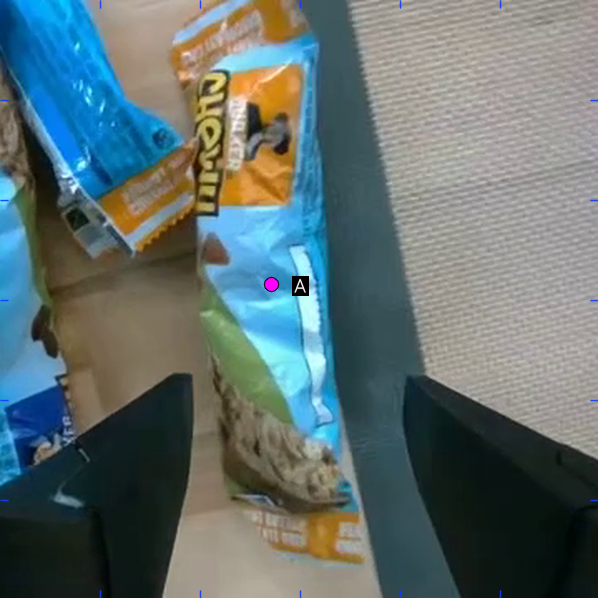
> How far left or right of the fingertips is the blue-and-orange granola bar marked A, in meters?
Left: 0.005 m
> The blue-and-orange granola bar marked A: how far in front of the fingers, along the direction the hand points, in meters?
0.022 m
